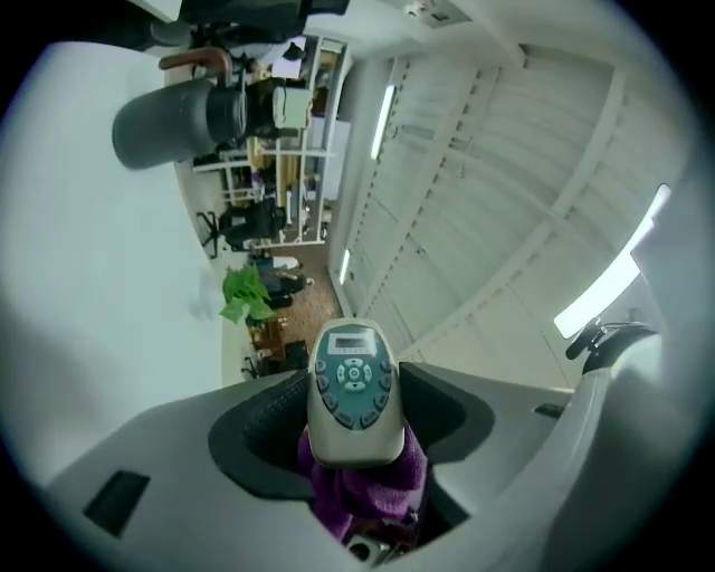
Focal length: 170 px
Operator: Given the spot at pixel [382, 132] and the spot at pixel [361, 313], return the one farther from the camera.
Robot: spot at pixel [361, 313]
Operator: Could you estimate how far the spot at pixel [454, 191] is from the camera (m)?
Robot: 1.74
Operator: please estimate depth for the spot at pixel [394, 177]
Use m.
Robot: 2.68
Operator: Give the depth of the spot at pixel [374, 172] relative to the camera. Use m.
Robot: 3.17
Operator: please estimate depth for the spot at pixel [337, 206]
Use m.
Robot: 4.21
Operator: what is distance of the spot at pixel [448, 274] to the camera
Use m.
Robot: 2.06
